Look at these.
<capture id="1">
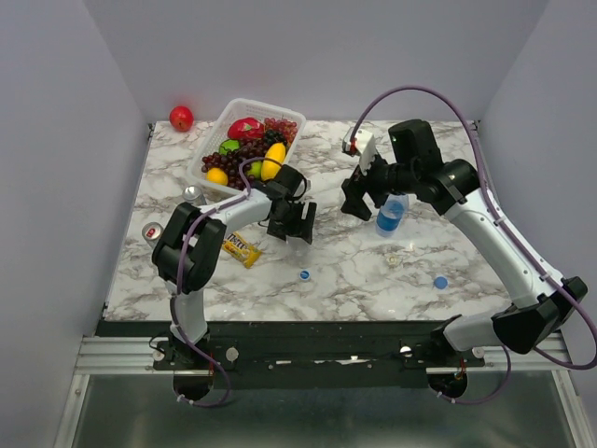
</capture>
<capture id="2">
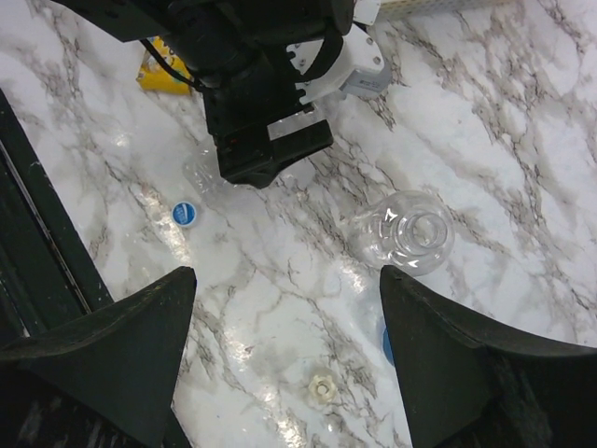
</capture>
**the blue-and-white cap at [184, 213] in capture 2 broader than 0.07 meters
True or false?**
False

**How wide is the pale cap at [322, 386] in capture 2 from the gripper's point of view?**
~0.027 meters

